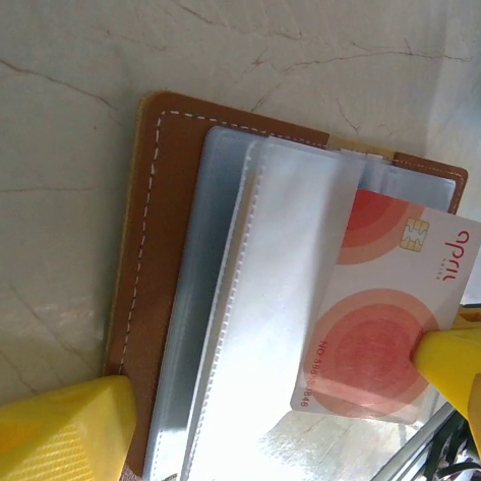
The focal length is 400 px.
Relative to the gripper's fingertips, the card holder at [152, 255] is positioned 3.1 cm left, 3.3 cm up and 0.7 cm forward.
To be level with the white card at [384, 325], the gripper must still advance 5.0 cm.
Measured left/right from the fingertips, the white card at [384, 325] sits 3.1 cm right.
